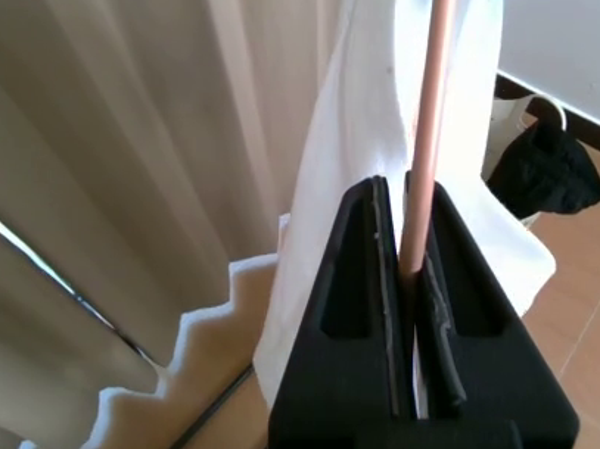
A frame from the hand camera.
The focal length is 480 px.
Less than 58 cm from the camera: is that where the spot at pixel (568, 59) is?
no
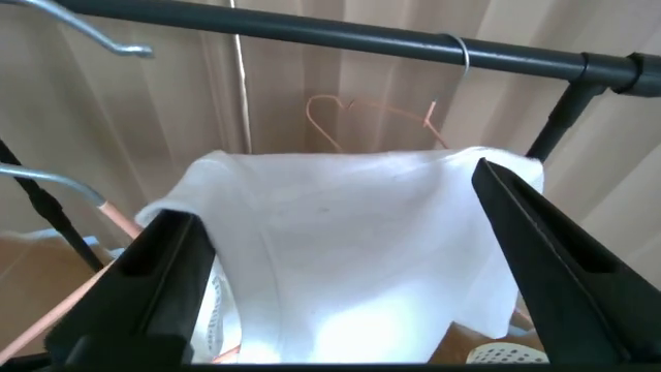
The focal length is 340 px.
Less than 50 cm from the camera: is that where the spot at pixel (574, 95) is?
yes
